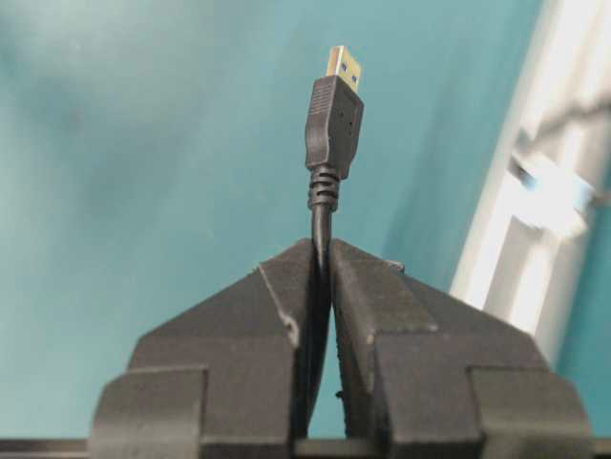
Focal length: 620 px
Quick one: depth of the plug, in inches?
roughly 6 inches

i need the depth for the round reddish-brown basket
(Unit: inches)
round reddish-brown basket not found

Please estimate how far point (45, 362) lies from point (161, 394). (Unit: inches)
roughly 5 inches

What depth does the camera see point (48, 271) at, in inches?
roughly 8 inches

